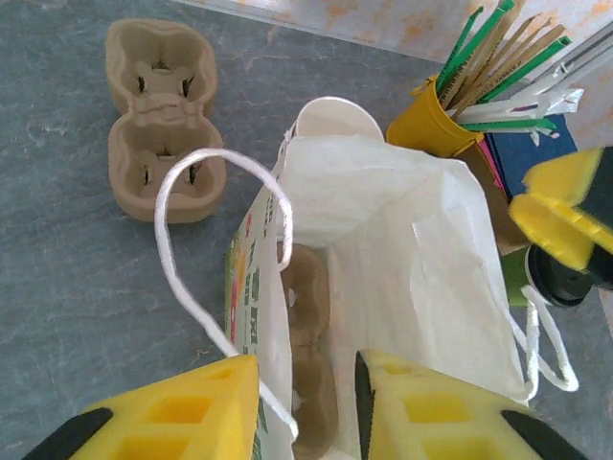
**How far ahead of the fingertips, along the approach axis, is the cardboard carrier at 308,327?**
227 millimeters.

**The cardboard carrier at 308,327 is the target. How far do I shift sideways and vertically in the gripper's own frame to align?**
2 millimeters to the right and 178 millimeters down.

